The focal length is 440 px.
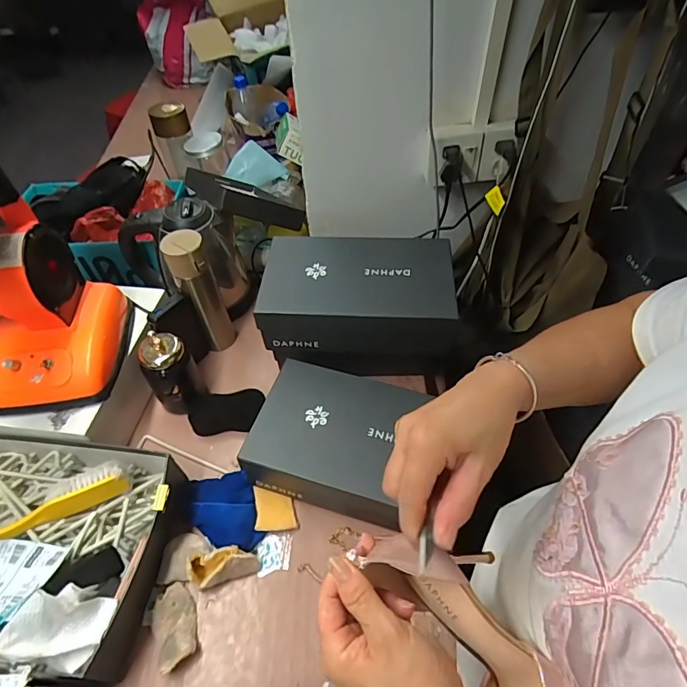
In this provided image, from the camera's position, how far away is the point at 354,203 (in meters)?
0.83

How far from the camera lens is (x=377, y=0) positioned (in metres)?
0.38

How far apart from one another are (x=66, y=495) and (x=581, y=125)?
3.188 ft

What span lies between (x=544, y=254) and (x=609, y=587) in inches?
28.50

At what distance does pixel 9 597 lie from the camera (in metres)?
0.51

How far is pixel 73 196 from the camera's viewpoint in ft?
2.86

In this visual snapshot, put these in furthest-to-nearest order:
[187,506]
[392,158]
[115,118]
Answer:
1. [115,118]
2. [392,158]
3. [187,506]

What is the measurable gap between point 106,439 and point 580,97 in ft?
3.05

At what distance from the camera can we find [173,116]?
0.96m

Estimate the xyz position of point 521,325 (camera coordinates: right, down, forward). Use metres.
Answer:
(0.347, -0.036, 0.866)

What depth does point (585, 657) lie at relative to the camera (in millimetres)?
242

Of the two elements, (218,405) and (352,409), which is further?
(218,405)

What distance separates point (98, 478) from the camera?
0.60 metres

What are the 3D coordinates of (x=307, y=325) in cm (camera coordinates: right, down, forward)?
(-5.4, -2.8, 66.4)

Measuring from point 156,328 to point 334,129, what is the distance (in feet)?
1.35

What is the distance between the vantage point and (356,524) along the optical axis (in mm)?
637

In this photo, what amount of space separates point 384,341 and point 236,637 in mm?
440

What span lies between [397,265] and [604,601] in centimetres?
52.1

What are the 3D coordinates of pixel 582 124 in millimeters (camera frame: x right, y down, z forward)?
(405, -371, 749)

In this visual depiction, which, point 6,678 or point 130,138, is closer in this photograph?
point 6,678

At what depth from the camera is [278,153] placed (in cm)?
101.3

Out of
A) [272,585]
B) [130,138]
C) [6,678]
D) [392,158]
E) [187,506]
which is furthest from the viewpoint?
[130,138]

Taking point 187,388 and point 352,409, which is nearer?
point 352,409
